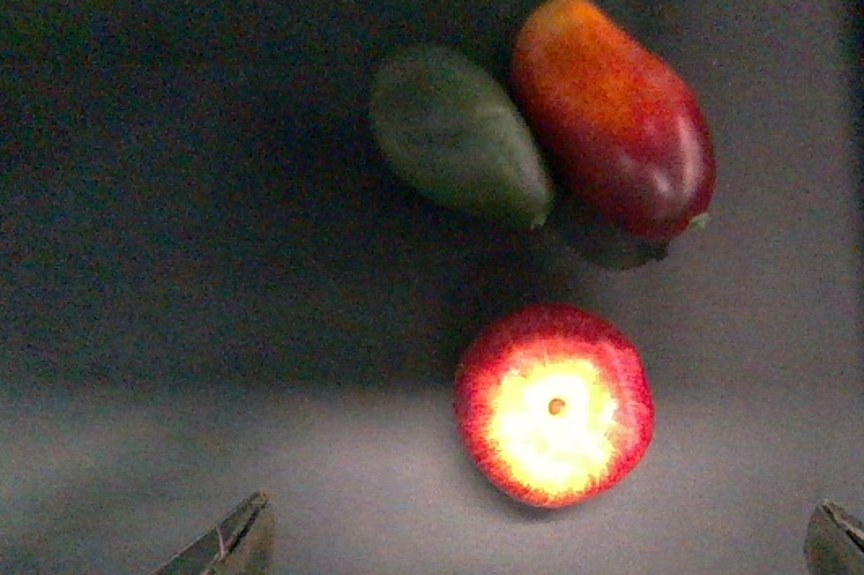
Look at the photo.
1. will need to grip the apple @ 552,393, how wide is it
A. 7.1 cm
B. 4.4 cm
A
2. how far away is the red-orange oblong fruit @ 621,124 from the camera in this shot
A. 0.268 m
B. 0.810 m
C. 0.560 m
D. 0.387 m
A
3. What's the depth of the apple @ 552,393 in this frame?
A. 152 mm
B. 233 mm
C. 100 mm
B
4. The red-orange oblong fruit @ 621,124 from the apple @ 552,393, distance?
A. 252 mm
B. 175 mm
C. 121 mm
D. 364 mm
C
